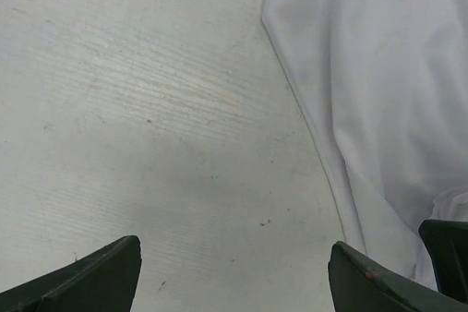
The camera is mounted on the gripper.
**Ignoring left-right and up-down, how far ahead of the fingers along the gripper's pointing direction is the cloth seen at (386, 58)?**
Approx. 0.209 meters

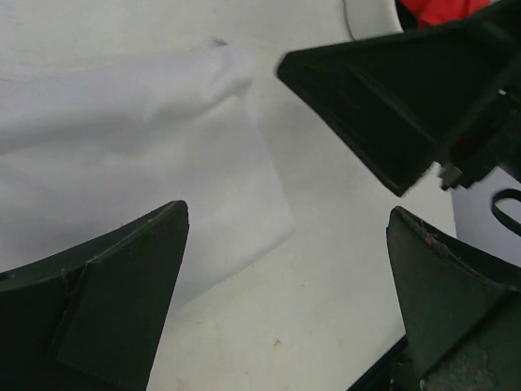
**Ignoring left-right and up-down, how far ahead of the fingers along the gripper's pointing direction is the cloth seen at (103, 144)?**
Approx. 0.098 meters

